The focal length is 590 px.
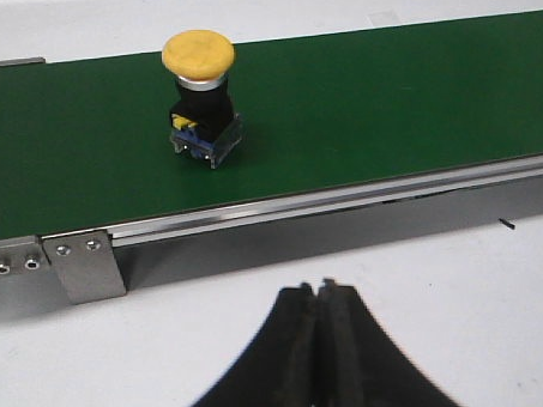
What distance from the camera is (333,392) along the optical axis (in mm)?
82

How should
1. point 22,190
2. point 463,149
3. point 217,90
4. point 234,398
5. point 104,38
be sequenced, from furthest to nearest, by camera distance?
point 104,38 > point 463,149 > point 22,190 > point 217,90 > point 234,398

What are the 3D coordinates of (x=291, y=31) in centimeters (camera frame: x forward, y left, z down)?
(56.7, -2.0, -16.7)

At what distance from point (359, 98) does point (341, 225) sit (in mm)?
92

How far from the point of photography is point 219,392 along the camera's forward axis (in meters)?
0.079

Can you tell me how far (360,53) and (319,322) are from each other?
14.05 inches

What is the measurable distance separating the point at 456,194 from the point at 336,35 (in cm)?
15.4

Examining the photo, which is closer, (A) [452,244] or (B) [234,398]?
(B) [234,398]

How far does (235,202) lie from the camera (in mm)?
346

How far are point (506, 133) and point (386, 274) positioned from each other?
0.125 m

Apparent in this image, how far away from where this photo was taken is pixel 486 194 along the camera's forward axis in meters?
0.441

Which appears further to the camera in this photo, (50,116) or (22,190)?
(50,116)

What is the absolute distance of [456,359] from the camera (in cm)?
35.9

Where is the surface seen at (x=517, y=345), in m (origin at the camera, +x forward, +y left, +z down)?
(0.364, -0.155, 0.090)

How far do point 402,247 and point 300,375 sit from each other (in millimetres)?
336

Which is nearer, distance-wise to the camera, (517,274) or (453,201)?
(517,274)

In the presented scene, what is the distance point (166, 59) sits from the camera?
0.314 m

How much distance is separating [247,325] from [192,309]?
0.037m

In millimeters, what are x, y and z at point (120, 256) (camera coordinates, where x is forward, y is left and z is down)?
(405, 101, 36)

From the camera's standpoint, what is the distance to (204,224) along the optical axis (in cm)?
35.0

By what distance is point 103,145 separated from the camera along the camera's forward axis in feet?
1.227

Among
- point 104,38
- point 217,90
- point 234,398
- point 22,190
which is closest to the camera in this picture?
point 234,398

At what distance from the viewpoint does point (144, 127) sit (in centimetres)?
38.4
